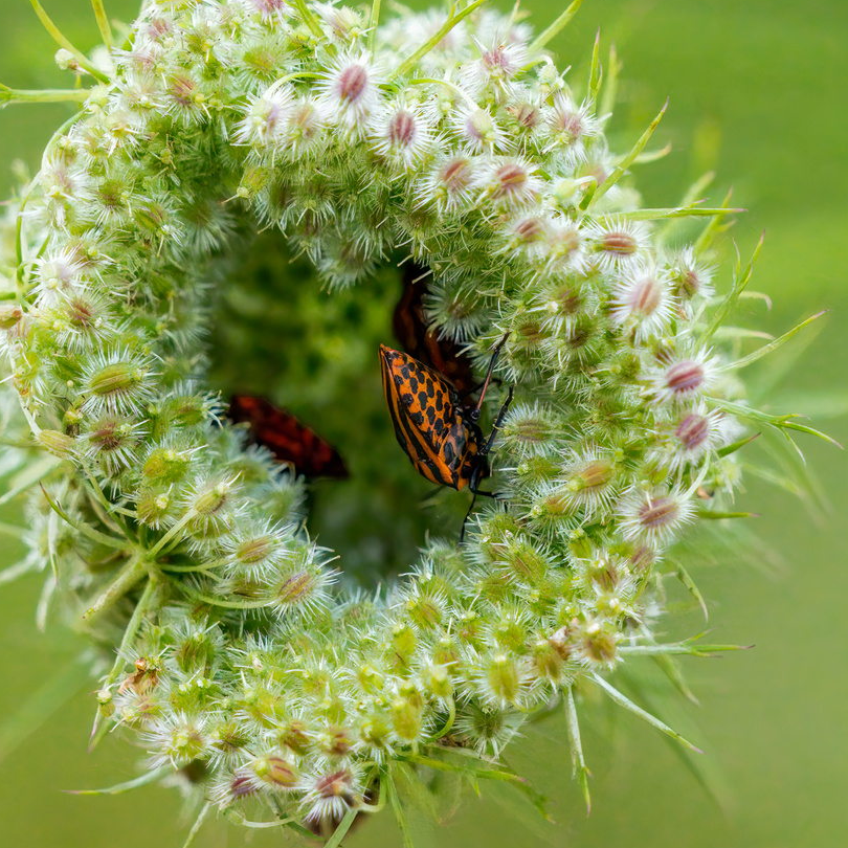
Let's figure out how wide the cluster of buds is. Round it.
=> around 4 cm
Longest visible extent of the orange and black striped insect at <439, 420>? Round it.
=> around 1 cm
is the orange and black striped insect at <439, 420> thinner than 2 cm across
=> yes
